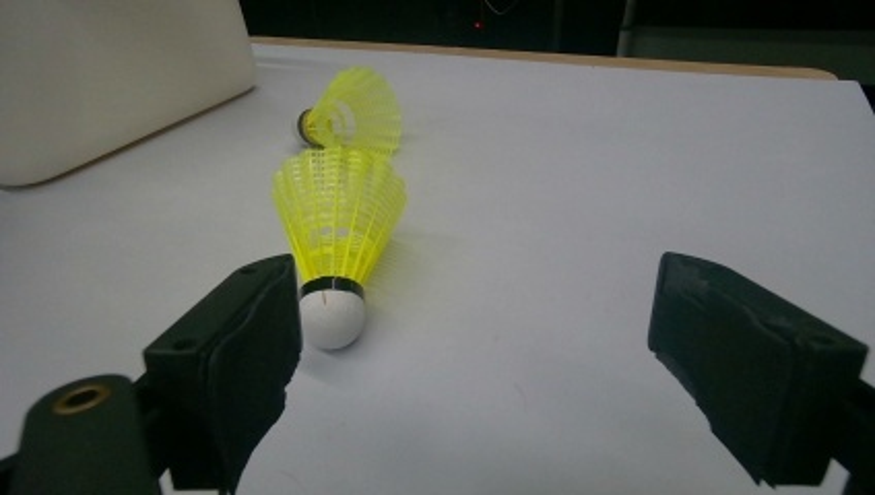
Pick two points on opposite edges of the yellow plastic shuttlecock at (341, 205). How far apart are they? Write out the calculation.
Physical size ≈ 7.2 cm
Edge pixels: (329, 149), (364, 310)
Size in the image = √((364 − 329)² + (310 − 149)²) = 165 px
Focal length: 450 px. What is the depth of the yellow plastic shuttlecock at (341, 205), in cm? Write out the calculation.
Depth = focal length × physical size ÷ size in the image = 450 × 7.2 ÷ 165 = 19.6 cm
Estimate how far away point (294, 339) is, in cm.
8.8
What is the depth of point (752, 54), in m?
1.350
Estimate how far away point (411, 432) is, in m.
0.154
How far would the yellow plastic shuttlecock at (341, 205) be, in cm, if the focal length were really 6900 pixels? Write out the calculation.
Depth = focal length × physical size ÷ size in the image = 6900 × 7.2 ÷ 165 = 301.1 cm
